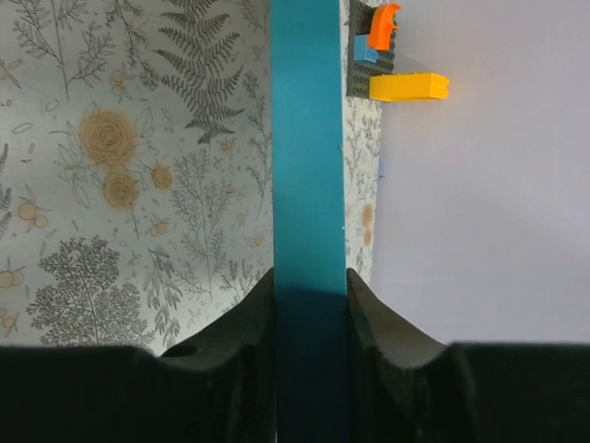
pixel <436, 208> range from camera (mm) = 638
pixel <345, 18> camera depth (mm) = 538
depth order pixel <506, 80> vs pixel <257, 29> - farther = pixel <506, 80>
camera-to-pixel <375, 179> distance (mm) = 677
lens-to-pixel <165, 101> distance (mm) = 348
